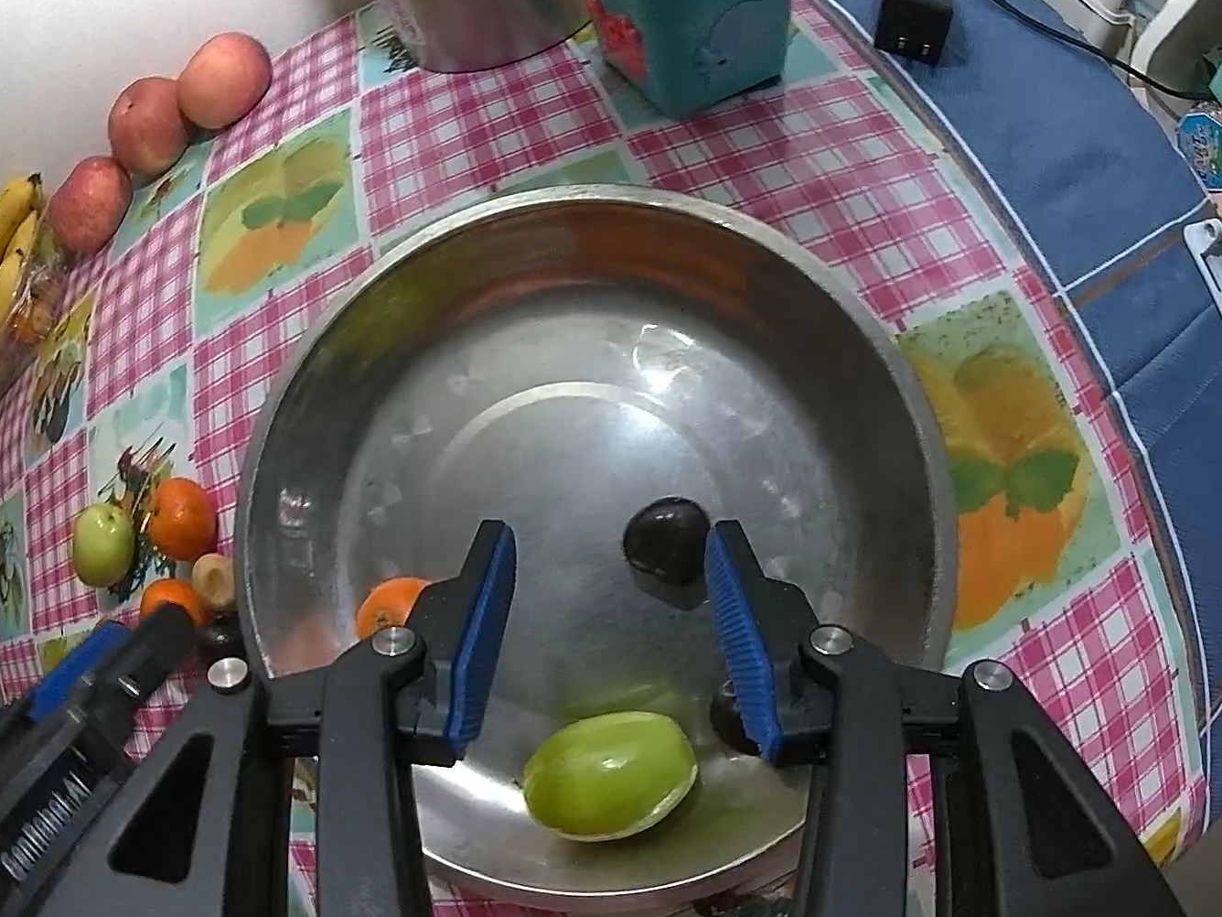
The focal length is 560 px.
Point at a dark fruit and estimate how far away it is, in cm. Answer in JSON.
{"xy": [666, 537], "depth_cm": 15.7}
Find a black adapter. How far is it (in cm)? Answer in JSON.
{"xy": [916, 13], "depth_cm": 19.7}
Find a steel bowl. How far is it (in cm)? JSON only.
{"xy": [560, 360], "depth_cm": 20.3}
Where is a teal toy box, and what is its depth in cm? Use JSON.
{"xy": [687, 5], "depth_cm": 16.9}
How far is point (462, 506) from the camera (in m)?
0.19
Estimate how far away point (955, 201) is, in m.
0.20
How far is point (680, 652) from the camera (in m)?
0.17
